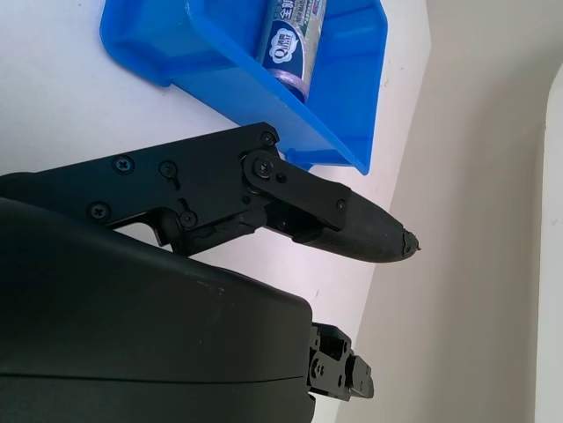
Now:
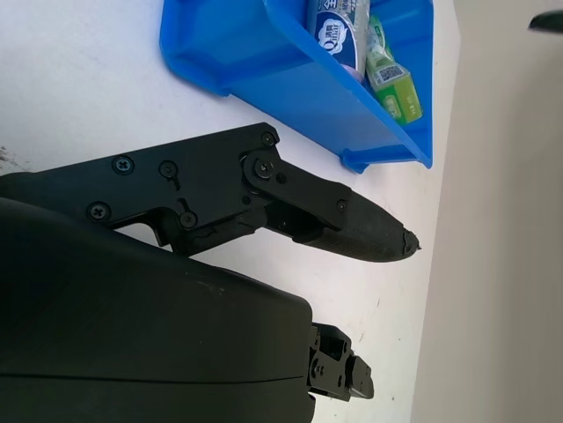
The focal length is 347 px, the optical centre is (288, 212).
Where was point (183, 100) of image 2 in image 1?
[125, 89]
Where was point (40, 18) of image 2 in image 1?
out of view
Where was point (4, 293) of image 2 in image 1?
on the gripper
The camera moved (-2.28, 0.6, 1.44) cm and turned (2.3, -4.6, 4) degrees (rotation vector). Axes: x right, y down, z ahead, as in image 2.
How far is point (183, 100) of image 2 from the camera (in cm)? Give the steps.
In image 1: (125, 89)
Lens distortion: small
Without the rotation = (125, 89) rotated by (-2.3, 4.6, -4) degrees = (152, 118)
Shift in x = 152 - 183 = -31 px
Pixels from centre = 152 - 288 = -136 px
Depth = (focal length * move right - pixels from centre * move ahead) / shift = (347 * (-2.28) - (-136) * 1.44) / (-31) = (-791.16 - (-195.84)) / (-31) = -595.32 / (-31) = 19.2 cm
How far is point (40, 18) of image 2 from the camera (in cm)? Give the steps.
In image 1: out of view, so can't triangulate
Depth ~ 13.6 cm
